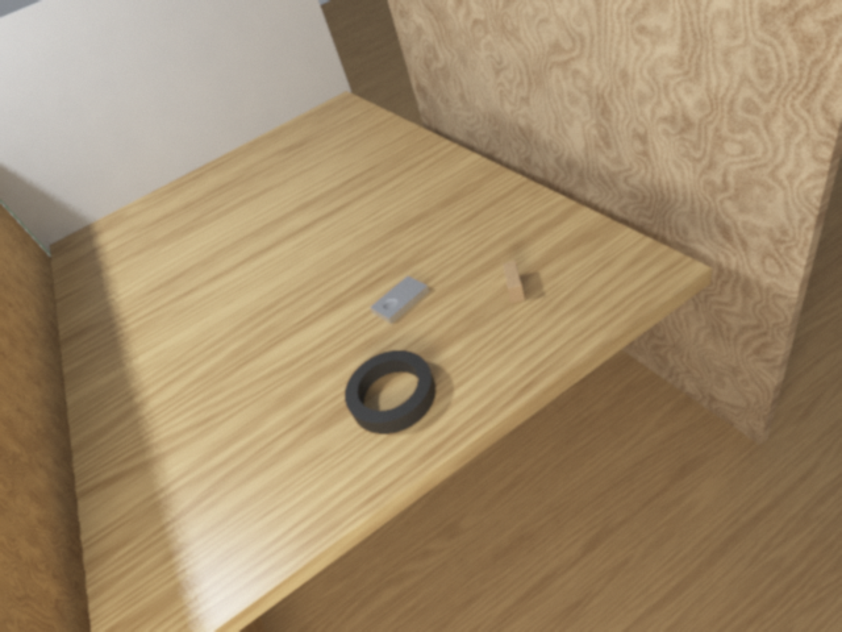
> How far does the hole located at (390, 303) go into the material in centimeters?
~0.5 cm
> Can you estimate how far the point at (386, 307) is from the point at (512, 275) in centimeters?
~18.5 cm
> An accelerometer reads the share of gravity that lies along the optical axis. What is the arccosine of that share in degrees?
~48 deg
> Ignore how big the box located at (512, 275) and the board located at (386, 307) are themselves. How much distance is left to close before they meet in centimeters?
~11.1 cm
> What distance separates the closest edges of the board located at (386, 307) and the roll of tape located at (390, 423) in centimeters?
~7.4 cm
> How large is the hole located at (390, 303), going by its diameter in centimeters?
~2.2 cm
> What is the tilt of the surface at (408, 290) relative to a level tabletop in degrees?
~1 deg
